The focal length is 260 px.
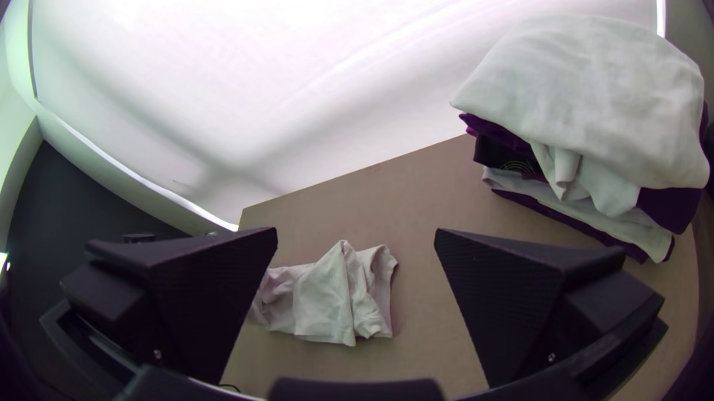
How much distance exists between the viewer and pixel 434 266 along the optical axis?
390 mm

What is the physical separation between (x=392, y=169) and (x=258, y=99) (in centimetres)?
34.8

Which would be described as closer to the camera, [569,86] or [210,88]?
[569,86]

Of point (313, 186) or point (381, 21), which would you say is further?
point (313, 186)

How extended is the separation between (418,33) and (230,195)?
91.2cm

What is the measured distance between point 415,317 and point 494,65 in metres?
0.382

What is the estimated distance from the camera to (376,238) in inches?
19.38

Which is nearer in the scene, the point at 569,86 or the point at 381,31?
the point at 569,86

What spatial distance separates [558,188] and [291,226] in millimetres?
622

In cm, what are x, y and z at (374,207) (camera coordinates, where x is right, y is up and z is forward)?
(3.5, -7.8, 53.4)

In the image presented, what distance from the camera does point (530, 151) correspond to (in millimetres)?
235

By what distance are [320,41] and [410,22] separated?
6.68 inches

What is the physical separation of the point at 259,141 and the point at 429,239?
51.3 centimetres

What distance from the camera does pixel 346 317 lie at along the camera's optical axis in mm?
388

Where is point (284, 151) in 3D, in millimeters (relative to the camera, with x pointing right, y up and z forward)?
(-208, 53, 707)

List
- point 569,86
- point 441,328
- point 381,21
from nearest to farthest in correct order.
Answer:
1. point 569,86
2. point 441,328
3. point 381,21

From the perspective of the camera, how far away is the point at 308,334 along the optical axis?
43.5 centimetres

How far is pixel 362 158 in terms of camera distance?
0.706 metres

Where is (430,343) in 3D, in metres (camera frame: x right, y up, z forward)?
(0.113, -0.271, 0.321)

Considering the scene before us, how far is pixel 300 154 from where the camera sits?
2.328ft

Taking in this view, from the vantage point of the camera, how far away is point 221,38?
0.410 metres

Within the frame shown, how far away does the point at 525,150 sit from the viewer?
0.241 m

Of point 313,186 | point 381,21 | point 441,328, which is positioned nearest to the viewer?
point 441,328
